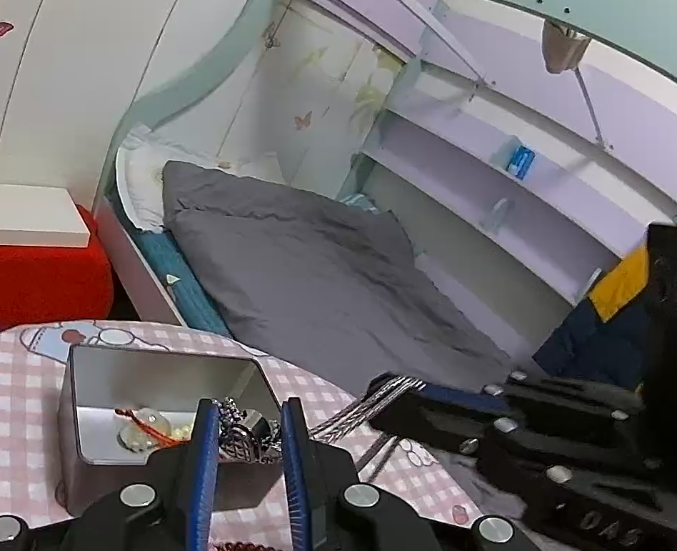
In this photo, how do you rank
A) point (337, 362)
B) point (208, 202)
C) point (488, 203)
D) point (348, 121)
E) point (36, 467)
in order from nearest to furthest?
point (36, 467), point (337, 362), point (208, 202), point (488, 203), point (348, 121)

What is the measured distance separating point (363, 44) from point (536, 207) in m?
0.943

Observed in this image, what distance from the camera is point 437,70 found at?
187.3 centimetres

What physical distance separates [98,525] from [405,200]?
1996 mm

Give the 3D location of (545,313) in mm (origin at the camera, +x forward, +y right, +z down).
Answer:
(1532, 789, 128)

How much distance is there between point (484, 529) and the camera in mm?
69

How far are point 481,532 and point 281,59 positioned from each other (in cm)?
165.4

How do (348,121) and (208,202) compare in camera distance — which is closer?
(208,202)

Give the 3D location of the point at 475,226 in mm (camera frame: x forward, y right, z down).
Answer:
(1641, 534, -190)

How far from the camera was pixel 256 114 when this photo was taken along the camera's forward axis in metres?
1.555

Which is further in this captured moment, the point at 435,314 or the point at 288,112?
the point at 288,112

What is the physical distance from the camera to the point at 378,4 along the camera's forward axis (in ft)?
5.073

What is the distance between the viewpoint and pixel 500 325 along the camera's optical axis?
5.444 ft

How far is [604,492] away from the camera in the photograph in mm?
97

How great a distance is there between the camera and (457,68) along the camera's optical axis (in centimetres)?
177.1

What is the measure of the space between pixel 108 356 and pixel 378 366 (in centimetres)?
78.1

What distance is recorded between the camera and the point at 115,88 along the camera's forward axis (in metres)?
1.145

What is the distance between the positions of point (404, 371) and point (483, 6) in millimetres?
1686

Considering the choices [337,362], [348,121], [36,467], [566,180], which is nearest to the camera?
[36,467]

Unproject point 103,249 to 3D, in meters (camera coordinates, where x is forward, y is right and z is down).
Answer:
(1.137, -0.664, -0.081)

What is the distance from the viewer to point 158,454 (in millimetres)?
87

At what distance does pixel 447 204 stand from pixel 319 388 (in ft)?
4.632

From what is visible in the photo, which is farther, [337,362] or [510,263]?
[510,263]
